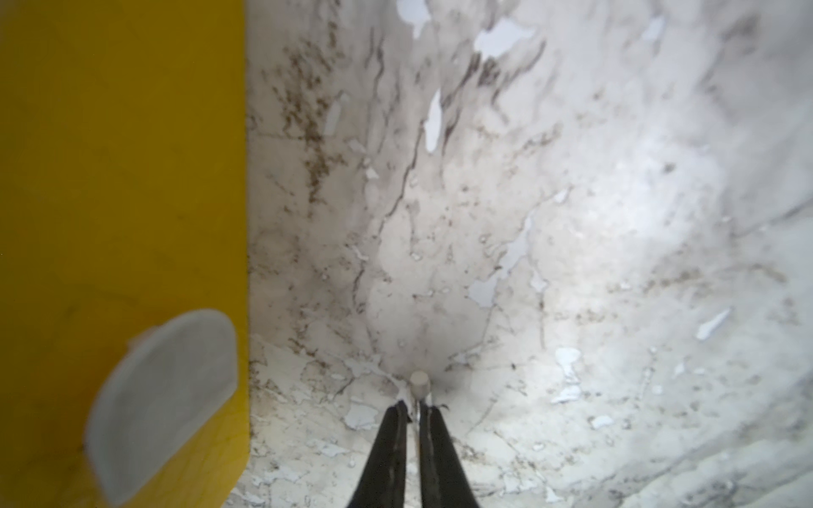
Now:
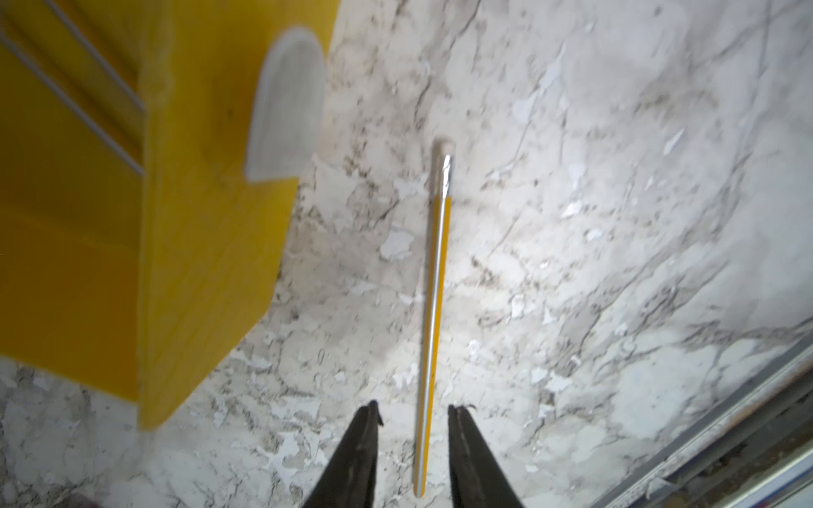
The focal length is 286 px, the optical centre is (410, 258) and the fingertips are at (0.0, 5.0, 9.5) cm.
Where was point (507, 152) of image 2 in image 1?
[471, 335]
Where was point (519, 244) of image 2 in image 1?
[502, 425]
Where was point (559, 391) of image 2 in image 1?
out of view
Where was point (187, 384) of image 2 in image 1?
out of view
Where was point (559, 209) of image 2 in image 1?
[549, 393]
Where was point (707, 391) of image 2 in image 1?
out of view
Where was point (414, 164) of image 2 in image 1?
[362, 346]
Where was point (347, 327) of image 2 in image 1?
[327, 480]
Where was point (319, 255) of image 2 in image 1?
[284, 420]
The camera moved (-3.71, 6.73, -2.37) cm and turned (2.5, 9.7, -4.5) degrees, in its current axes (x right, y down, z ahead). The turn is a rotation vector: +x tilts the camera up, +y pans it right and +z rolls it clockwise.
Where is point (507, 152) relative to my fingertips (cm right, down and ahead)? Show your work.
Same point in image 1: (471, 335)
Lens distortion: small
With the camera's turn undone = (471, 335) rotated by (-2.5, -9.7, 4.5) degrees = (416, 350)
Disparity in y = 350 - 152 = 198 px
Pixels from centre = 350 - 258 = 92 px
Depth = (focal length * move down - pixels from centre * move ahead) / disparity = (286 * 6.73 - 92 * (-2.37)) / 198 = (1924.78 - (-218.04)) / 198 = 2142.82 / 198 = 10.8 cm
Right of the camera ≈ 3.7 cm
Down from the camera ≈ -3.8 cm
From the fingertips = (right, down, depth) - fingertips = (3.7, -3.8, 10.8) - (0.0, 5.0, 9.5) = (3.7, -8.8, 1.3) cm
Is that point where the fingertips would close? no
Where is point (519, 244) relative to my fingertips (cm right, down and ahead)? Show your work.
Same point in image 1: (502, 425)
Lens distortion: small
With the camera's turn undone = (502, 425) rotated by (-2.5, -9.7, 4.5) degrees = (439, 441)
Disparity in y = 441 - 244 = 197 px
Pixels from centre = 441 - 258 = 183 px
Depth = (focal length * move down - pixels from centre * move ahead) / disparity = (286 * 6.73 - 183 * (-2.37)) / 197 = (1924.78 - (-433.71)) / 197 = 2358.49 / 197 = 12.0 cm
Right of the camera = (x - centre x) * depth / focal length = (519 - 410) * 12.0 / 286 = 4.6 cm
Down from the camera = (y - centre y) * depth / focal length = (244 - 258) * 12.0 / 286 = -0.6 cm
From the fingertips = (right, down, depth) - fingertips = (4.6, -0.6, 12.0) - (0.0, 5.0, 9.5) = (4.6, -5.6, 2.5) cm
Is that point where the fingertips would close? no
